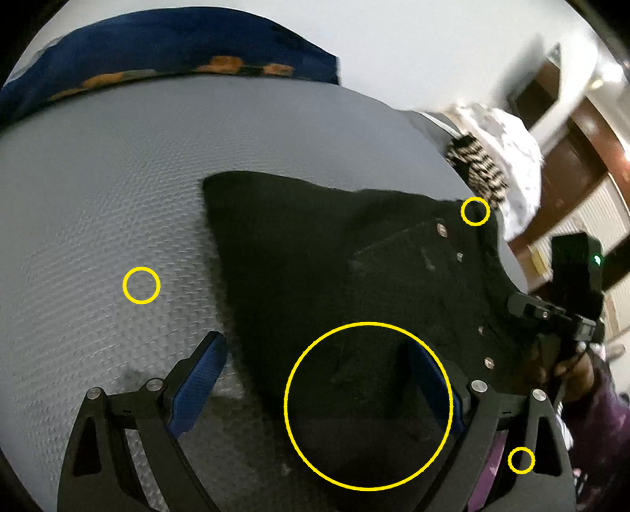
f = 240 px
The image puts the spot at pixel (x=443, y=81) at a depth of 58.3 cm.
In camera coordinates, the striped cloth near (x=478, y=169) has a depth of 59.6 cm.
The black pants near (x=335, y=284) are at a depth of 11.3 cm.
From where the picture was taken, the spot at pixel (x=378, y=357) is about 10.5 cm away.
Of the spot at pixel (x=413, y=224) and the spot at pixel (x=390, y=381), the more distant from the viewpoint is the spot at pixel (x=413, y=224).
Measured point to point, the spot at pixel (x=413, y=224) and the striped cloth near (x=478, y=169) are 70.0 cm apart.
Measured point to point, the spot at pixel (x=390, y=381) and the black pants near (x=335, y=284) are 5.4 cm apart.
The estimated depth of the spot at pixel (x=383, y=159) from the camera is 31.0 cm.
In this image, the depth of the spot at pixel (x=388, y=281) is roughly 12.3 cm.
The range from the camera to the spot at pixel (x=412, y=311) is 12.2 cm.
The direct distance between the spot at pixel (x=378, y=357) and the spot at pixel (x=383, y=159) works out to 29.0 cm.
